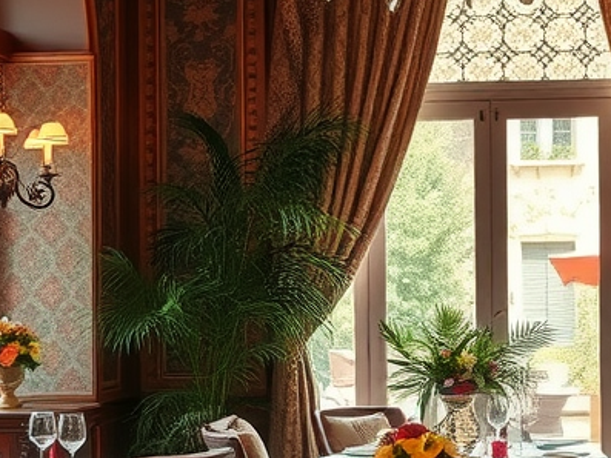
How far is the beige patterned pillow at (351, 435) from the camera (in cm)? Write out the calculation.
Edges: (322, 427), (390, 425)
Actual size ≈ 32.3 cm
Size in the image = √((390 - 322)² + (427 - 425)²) = 68 px
Focal length ≈ 1450 px
Depth = focal length · actual size / size in the image = 1450 · 32.3 / 68 = 688.7 cm
